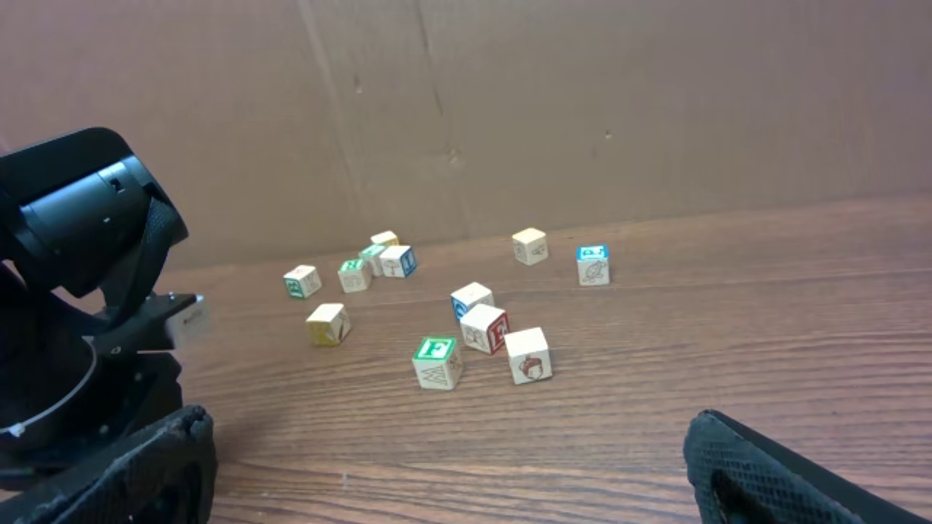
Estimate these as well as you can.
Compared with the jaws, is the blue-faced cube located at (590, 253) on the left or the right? right
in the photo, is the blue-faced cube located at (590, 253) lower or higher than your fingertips higher
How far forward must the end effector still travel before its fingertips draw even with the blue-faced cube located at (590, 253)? roughly 0.368 m
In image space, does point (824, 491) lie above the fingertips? no
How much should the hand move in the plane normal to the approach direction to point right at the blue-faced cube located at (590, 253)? 0.128 m to the right, then 0.122 m down
